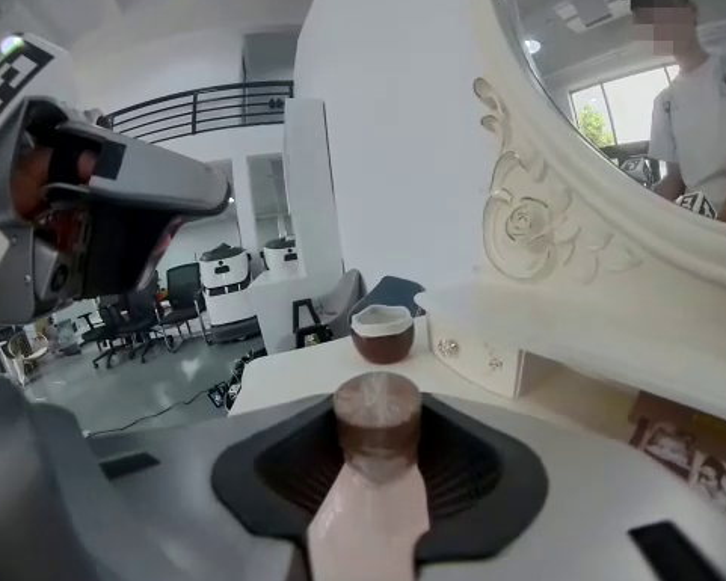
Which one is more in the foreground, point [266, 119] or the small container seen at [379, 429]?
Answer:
the small container seen at [379, 429]
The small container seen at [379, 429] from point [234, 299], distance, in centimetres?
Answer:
254.4 centimetres
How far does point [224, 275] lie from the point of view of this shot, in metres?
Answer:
2.172 metres
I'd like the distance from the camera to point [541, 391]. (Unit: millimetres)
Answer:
197 millimetres
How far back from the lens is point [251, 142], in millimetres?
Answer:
2545 millimetres
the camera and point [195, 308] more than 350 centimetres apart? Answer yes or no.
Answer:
no
